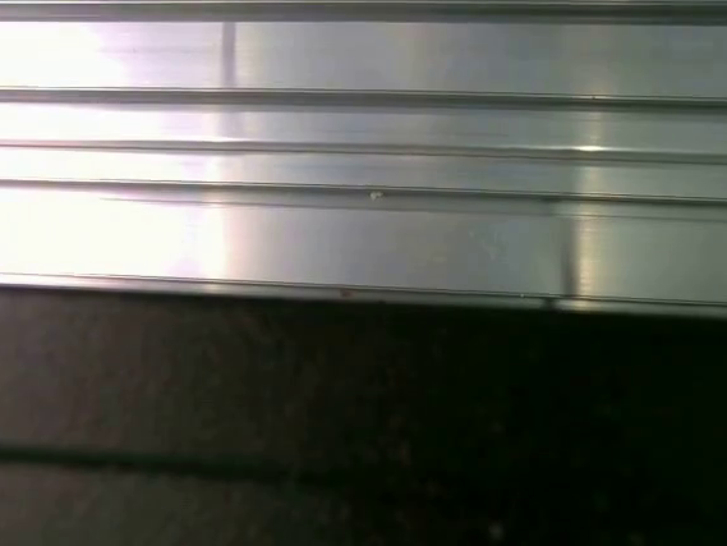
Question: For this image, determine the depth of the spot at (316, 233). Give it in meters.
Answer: roughly 0.210 m

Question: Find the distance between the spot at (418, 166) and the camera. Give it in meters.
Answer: roughly 0.205 m

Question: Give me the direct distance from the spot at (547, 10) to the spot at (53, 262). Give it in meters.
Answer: roughly 0.230 m

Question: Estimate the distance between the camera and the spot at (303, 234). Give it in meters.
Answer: roughly 0.210 m

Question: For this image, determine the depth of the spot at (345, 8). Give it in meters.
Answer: roughly 0.211 m

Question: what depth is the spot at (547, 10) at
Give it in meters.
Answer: roughly 0.205 m

